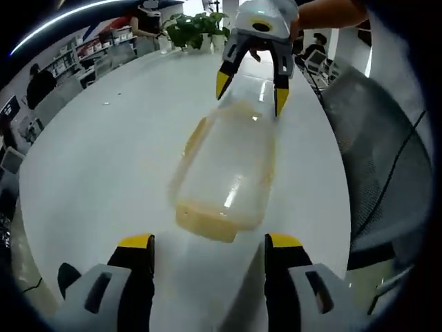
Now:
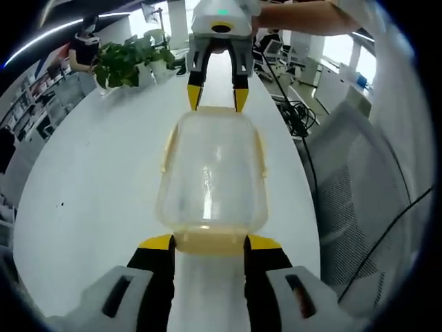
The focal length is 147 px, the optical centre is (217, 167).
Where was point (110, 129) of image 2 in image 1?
[174, 66]
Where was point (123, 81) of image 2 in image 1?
[188, 43]
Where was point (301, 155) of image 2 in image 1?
[320, 101]
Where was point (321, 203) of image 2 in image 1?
[335, 123]
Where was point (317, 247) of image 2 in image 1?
[334, 140]
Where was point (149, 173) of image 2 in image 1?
[208, 79]
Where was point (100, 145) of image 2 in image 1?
[164, 71]
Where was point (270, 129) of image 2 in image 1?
[298, 83]
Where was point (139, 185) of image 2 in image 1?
[199, 83]
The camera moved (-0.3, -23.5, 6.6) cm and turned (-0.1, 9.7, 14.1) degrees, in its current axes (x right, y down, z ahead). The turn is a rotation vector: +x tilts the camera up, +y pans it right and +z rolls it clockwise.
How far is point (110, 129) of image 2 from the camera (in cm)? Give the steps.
Match in image 1: (174, 66)
Lens distortion: too large to triangulate
Depth by eye ≈ 37.8 cm
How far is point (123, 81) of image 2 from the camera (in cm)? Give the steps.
Match in image 1: (188, 43)
Lens distortion: too large to triangulate
Depth by eye ≈ 44.9 cm
